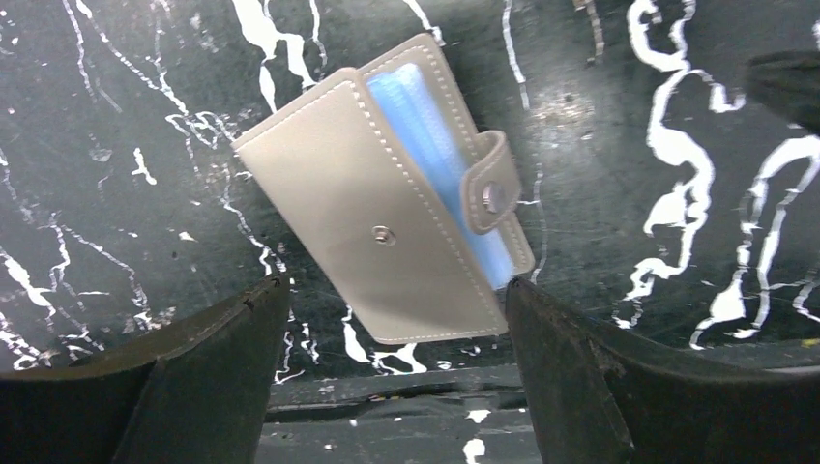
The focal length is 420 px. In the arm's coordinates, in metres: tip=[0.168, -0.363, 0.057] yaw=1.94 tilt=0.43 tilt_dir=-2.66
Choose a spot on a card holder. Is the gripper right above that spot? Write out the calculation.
Card holder: pixel (391, 186)
Going straight down, the gripper lands at: (396, 277)
Gap right in the picture ≈ 0.000 m
Gap up in the picture ≈ 0.038 m
Picture right, in the arm's axes = (cos(yaw), sin(yaw)) = (cos(1.94), sin(1.94)) = (-0.361, 0.933)
Picture up, in the arm's axes = (-sin(yaw), cos(yaw)) = (-0.933, -0.361)
Move = gap right × picture right + gap up × picture up = 0.000 × (-0.361, 0.933) + 0.038 × (-0.933, -0.361) = (-0.035, -0.014) m
New position = tip + move = (0.168, -0.363) + (-0.035, -0.014) = (0.133, -0.377) m
Length of the move = √((-0.035)² + (-0.014)²) = 0.038 m
Lined up (within 0.02 m)? 0.038 ≥ 0.02, so no
